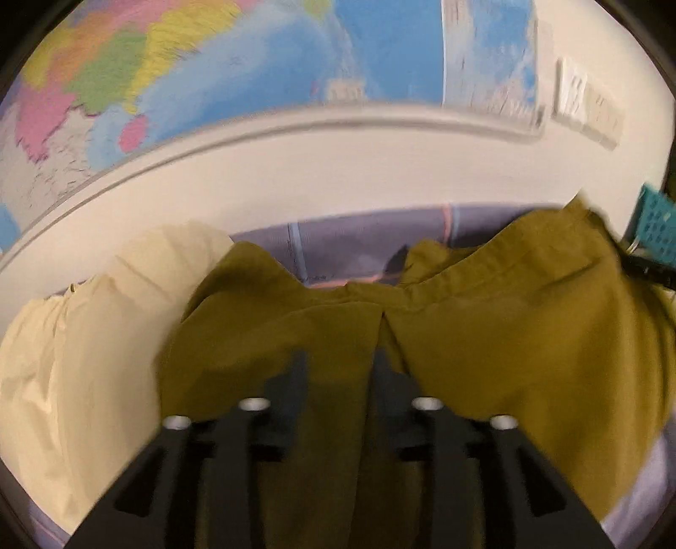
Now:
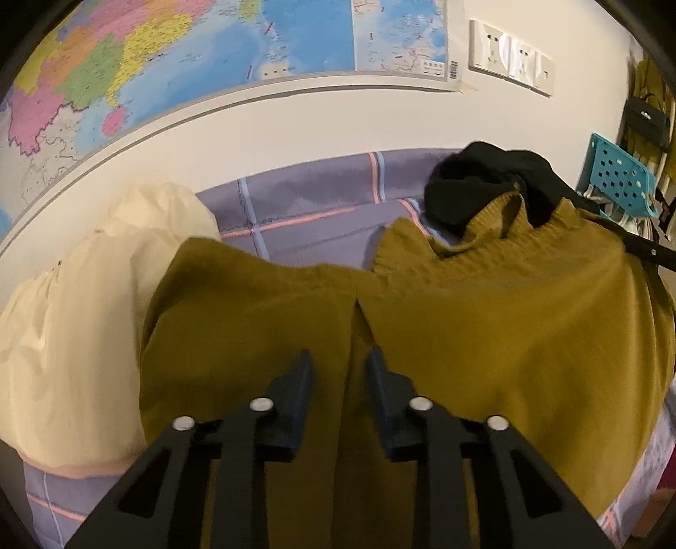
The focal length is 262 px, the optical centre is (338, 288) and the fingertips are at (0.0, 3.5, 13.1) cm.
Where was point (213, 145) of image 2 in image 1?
[260, 179]
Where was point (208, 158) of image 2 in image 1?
[252, 195]
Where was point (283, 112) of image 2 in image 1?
[351, 147]
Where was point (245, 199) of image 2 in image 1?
[296, 252]
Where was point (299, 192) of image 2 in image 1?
[360, 249]
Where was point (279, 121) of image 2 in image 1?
[346, 157]
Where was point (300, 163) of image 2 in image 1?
[364, 212]
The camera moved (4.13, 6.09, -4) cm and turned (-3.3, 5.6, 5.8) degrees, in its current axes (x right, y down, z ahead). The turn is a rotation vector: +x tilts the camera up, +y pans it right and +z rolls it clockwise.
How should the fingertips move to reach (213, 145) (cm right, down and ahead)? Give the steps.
Same point in image 1: (260, 179)
Lens distortion: too large to triangulate
Depth by eye ≈ 24.0 cm
Right of the camera ≈ -14.3 cm
Down from the camera ≈ -16.3 cm
From the fingertips = (right, down, depth) - fingertips = (-14.3, -16.3, 24.0) - (0.0, 3.5, 13.1) = (-14.3, -19.8, 10.9) cm
Between the fingers? no
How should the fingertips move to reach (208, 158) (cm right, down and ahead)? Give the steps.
Same point in image 1: (252, 195)
Lens distortion: too large to triangulate
Depth by eye ≈ 24.9 cm
Right of the camera ≈ -15.2 cm
Down from the camera ≈ -15.1 cm
From the fingertips = (right, down, depth) - fingertips = (-15.2, -15.1, 24.9) - (0.0, 3.5, 13.1) = (-15.2, -18.6, 11.8) cm
Between the fingers? no
